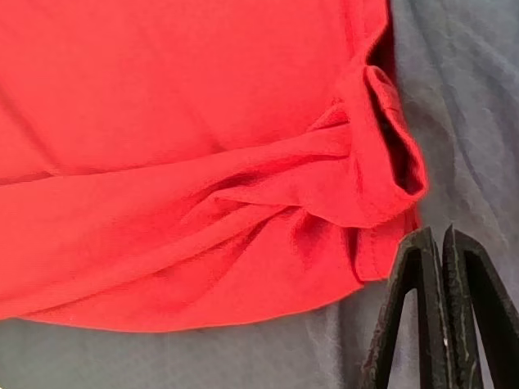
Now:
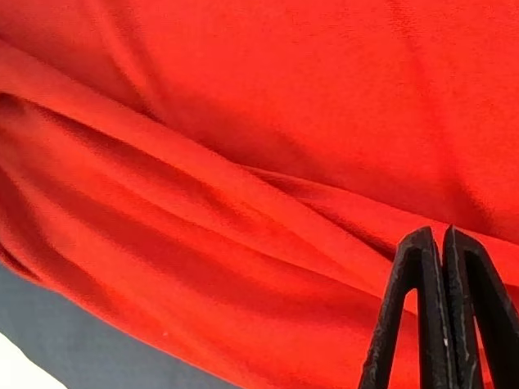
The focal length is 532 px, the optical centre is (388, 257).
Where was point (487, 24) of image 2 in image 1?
[187, 22]
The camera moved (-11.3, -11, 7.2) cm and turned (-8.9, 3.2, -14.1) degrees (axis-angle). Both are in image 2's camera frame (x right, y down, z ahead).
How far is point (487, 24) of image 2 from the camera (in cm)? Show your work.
Match in image 1: (187, 22)
Lens distortion: small
With the camera's turn undone = (187, 22) rotated by (8.9, -3.2, 14.1) degrees = (214, -144)
Shift in x = 214 - 487 = -273 px
Pixels from centre = 214 - 388 = -174 px
Depth = (focal length · move right - pixels from centre · move ahead) / shift = (532 · (-11.3) - (-174) · 7.2) / (-273) = (-6011.6 - (-1252.8)) / (-273) = -4758.8 / (-273) = 17.4 cm
